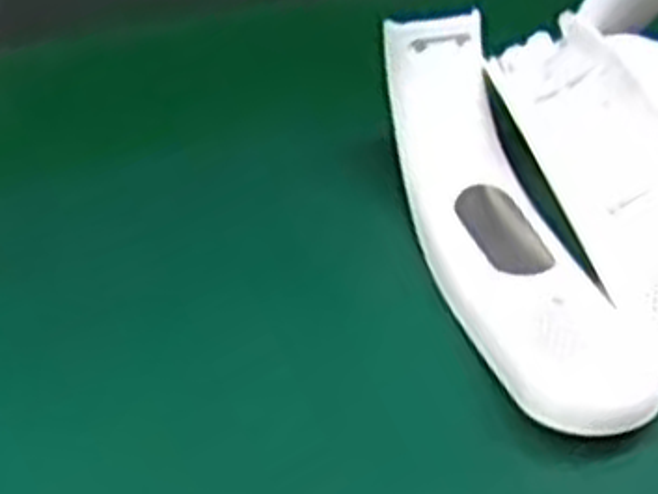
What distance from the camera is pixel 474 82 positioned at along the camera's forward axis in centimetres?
54.0

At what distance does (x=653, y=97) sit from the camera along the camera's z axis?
1.660 feet

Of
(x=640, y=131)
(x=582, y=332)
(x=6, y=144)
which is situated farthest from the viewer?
(x=6, y=144)

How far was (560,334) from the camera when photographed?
1.469 ft

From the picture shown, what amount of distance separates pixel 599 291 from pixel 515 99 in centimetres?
10.2

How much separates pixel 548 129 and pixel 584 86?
2.2 centimetres

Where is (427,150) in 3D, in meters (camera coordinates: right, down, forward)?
(0.040, -0.039, 0.529)

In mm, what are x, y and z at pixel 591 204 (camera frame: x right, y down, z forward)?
(102, -17, 502)

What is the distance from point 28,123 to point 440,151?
0.25 m

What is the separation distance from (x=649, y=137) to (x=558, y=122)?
0.04 meters

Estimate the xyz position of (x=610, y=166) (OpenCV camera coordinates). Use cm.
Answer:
(11.0, -3.1, 50.3)

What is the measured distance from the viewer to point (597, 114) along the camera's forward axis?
20.11 inches

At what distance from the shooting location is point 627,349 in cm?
45.1

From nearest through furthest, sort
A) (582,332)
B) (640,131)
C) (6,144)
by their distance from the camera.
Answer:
(582,332) < (640,131) < (6,144)

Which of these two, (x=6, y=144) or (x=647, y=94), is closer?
(x=647, y=94)

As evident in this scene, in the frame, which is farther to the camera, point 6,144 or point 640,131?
point 6,144

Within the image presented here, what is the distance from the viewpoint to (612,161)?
1.653ft

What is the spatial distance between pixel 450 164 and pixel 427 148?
0.01 metres

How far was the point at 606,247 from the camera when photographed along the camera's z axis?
489 mm

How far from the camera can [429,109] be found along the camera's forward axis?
1.753ft

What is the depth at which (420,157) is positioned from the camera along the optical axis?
0.53 metres
